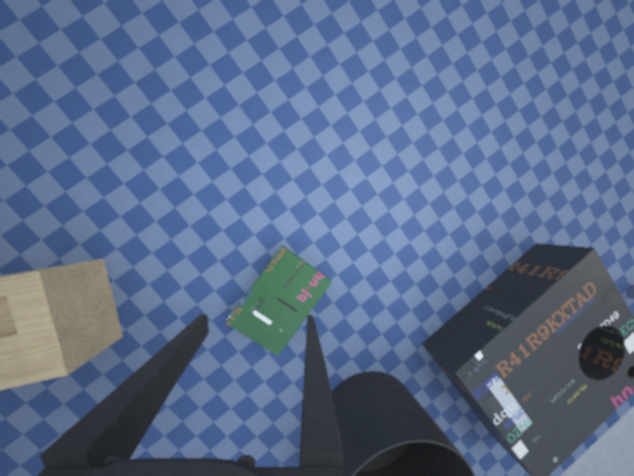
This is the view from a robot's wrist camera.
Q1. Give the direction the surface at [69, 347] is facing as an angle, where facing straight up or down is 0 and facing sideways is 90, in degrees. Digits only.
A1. 90

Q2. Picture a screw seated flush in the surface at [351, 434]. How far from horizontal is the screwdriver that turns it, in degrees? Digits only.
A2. 3

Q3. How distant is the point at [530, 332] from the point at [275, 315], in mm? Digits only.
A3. 221

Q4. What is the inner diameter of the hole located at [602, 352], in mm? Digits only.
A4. 52

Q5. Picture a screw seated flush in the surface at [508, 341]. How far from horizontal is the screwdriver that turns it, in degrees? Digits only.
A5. 90

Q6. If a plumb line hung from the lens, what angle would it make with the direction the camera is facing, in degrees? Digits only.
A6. 9

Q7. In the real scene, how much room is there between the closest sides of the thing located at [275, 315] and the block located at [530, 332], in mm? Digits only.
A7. 121

